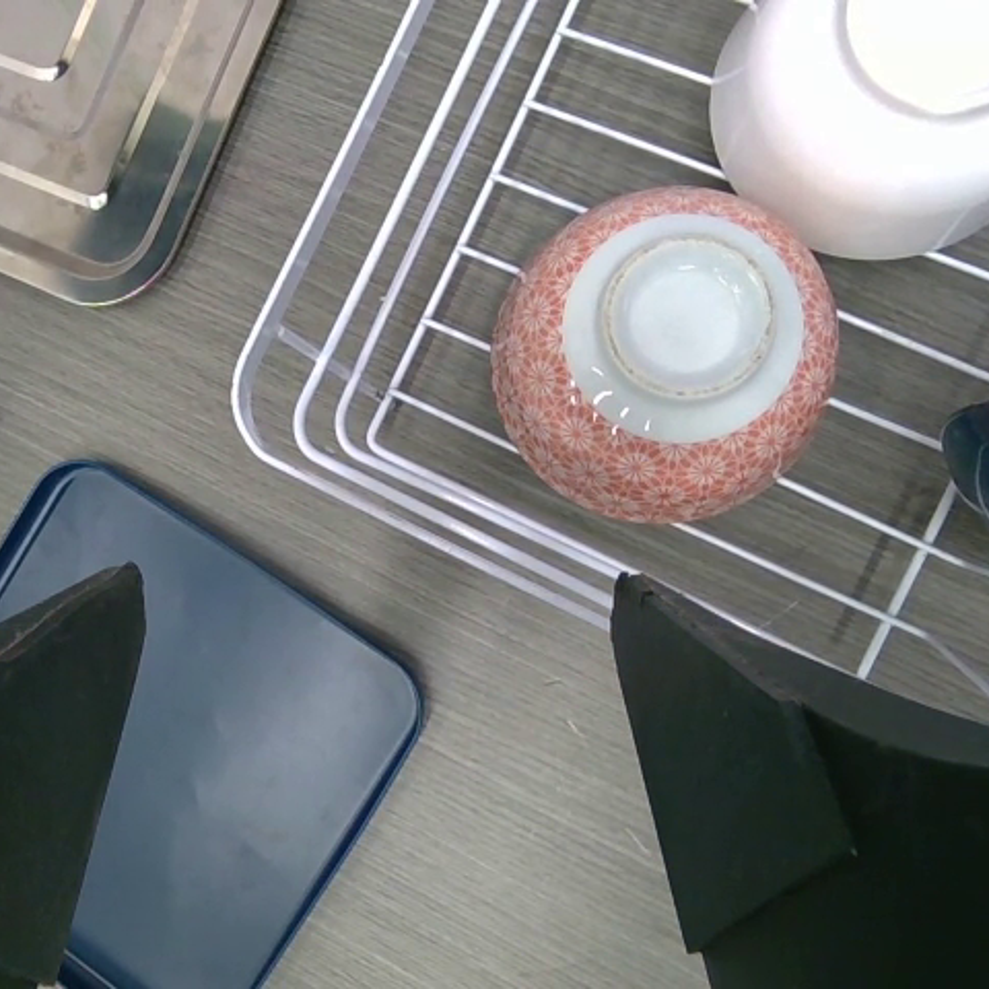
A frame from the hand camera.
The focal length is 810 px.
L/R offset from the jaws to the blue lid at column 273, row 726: 43 mm to the left
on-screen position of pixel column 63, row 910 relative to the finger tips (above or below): below
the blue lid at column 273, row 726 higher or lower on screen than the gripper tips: lower
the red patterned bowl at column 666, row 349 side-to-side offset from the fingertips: 83 mm to the right
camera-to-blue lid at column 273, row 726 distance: 322 mm
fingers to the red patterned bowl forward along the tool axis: 101 mm
